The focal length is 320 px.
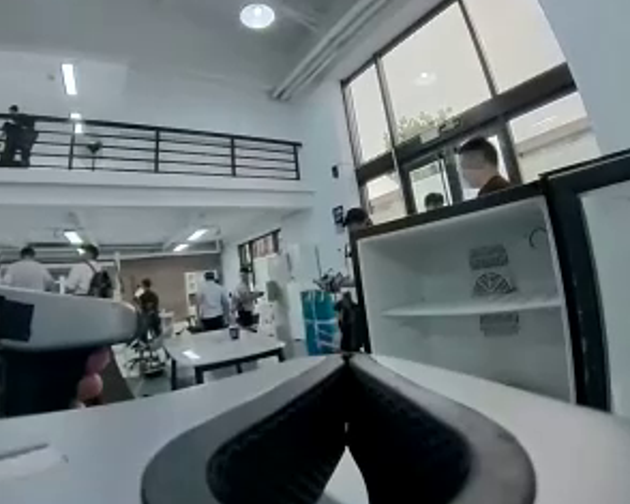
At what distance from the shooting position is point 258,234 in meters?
6.297

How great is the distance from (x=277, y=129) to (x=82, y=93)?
3231 mm

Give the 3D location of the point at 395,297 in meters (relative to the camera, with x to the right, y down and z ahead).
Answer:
(0.175, 0.101, 0.704)

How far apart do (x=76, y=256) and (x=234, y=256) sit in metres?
2.758

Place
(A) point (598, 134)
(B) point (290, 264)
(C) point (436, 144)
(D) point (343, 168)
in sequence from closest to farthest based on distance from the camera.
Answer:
(A) point (598, 134) → (C) point (436, 144) → (D) point (343, 168) → (B) point (290, 264)

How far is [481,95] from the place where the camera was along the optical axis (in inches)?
122.32

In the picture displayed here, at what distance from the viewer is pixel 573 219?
0.311 meters

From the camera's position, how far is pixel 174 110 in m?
4.652

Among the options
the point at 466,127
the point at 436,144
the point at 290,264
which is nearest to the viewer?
the point at 466,127

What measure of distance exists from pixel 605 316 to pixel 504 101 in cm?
350.8

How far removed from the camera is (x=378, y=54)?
4.310m

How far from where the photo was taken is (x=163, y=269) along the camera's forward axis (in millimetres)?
5633

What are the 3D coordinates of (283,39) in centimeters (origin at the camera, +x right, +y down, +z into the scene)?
(-58.6, -351.3, 472.7)

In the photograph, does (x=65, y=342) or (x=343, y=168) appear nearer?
(x=65, y=342)

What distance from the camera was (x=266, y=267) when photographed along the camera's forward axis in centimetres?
587.3

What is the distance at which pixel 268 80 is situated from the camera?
17.537 ft

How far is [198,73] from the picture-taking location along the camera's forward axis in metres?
4.681

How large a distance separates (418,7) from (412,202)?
8.792 feet

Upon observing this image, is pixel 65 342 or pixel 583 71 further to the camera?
pixel 583 71

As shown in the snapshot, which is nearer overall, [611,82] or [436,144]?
[611,82]

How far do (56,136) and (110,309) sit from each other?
5.350 metres

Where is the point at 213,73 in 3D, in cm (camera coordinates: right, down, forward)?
(-174.3, -287.8, 478.6)

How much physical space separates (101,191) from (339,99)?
12.908 feet
